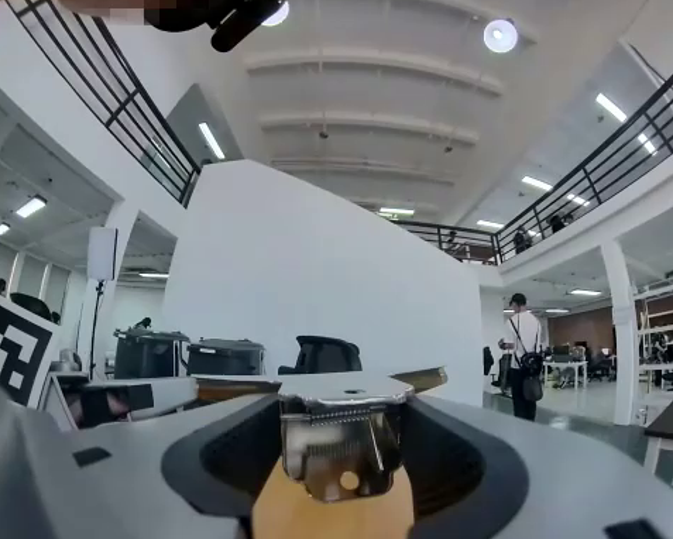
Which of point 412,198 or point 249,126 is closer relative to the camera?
point 249,126

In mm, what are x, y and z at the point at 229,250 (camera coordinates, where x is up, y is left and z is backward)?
(254, 1345, -2538)

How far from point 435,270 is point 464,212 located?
15.645 ft

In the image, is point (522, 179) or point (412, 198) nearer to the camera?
point (522, 179)

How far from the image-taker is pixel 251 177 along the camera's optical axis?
296.3 centimetres

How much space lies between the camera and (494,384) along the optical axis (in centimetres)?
396.4

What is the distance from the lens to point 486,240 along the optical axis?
462.2cm

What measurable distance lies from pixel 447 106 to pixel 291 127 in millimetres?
3946

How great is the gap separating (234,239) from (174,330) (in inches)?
53.96

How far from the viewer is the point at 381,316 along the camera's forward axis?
2287 mm

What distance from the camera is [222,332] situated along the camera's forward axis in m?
2.192

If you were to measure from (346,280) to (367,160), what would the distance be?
16.324 ft

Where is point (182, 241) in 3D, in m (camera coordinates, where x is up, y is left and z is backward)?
(0.412, 2.113, -2.597)

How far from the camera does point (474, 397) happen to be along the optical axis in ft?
6.550

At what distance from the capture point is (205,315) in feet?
7.402

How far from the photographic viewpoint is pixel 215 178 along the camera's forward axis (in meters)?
2.983

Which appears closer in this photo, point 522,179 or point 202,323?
point 202,323
